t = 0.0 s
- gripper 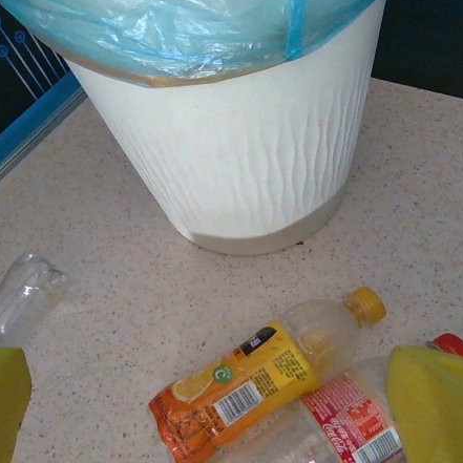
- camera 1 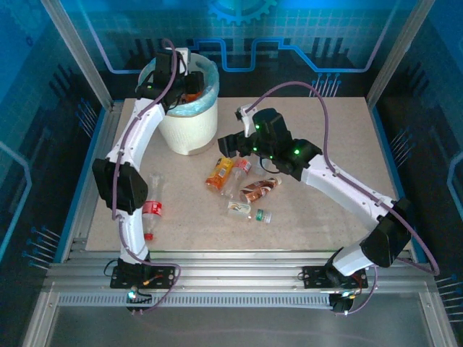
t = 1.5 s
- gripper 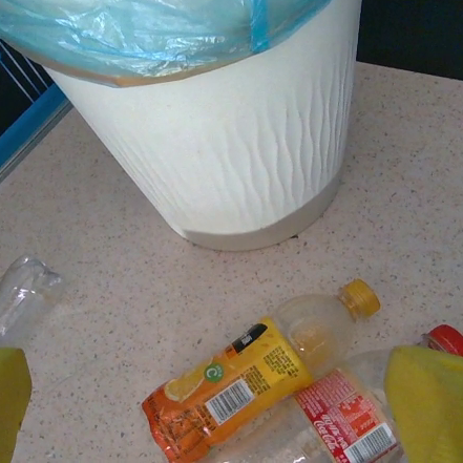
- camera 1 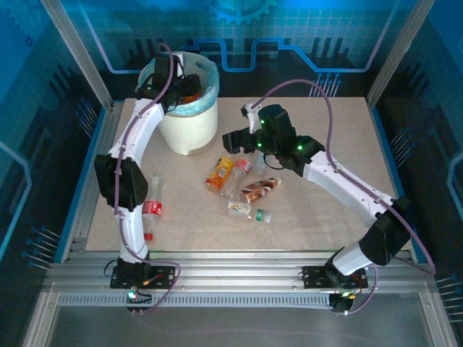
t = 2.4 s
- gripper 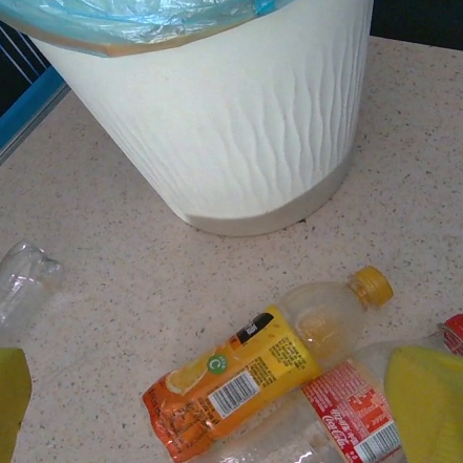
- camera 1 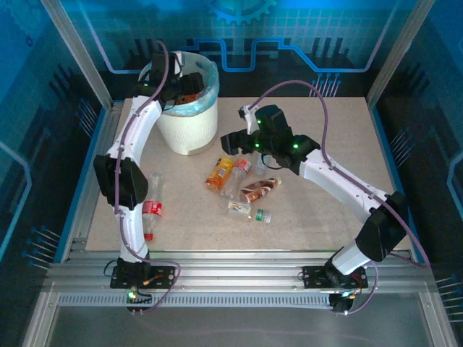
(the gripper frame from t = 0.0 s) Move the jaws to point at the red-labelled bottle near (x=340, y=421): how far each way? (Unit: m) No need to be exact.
Right by 0.09m, down by 0.18m.

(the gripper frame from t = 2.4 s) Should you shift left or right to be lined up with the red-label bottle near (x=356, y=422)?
Right.

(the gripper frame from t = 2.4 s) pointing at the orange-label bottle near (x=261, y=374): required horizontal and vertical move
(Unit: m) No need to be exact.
Right by 0.04m, down by 0.16m.

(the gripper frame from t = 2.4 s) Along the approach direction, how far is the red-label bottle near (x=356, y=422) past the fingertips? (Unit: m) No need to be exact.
~0.10m.

